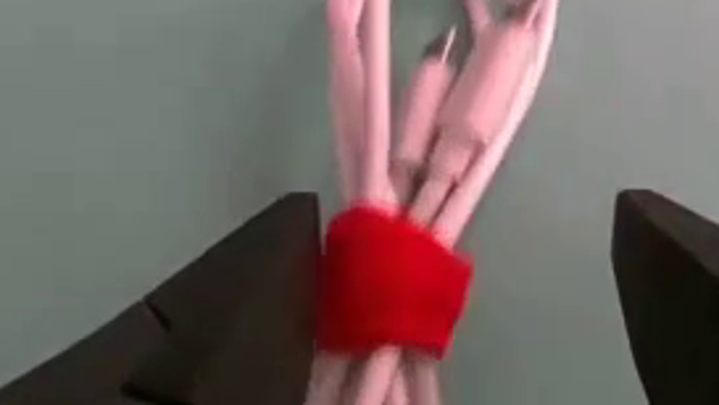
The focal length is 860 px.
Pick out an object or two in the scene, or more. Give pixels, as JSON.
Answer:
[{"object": "red tie", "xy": [391, 285]}]

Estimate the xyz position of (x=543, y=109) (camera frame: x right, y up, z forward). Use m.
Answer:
(0.031, 0.016, 0.141)

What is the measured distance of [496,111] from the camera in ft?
0.405

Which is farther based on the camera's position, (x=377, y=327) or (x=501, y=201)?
(x=501, y=201)

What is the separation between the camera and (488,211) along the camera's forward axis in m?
0.136

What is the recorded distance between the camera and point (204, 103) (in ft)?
0.467

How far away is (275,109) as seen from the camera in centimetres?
14.2

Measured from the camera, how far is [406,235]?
11.2 cm

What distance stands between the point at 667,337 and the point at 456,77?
0.055 meters

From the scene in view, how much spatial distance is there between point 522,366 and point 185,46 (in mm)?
76

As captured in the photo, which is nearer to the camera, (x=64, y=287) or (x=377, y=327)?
(x=377, y=327)

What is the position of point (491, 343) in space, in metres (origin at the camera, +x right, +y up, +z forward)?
(0.020, -0.021, 0.130)

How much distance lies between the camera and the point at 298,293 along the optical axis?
0.091 metres

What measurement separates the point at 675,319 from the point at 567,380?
4.2cm

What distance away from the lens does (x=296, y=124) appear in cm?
14.1

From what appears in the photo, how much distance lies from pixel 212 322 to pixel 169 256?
0.213 ft

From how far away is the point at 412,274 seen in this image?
0.365ft
